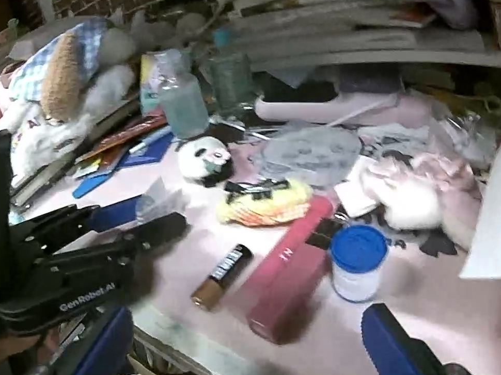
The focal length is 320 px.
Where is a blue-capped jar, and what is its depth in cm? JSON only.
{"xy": [355, 262], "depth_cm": 15.0}
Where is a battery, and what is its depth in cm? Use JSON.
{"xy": [223, 278], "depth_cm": 18.8}
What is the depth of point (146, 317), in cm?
19.3
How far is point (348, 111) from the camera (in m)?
0.296
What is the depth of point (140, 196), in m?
0.232
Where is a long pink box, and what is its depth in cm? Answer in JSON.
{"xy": [291, 267], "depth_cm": 17.7}
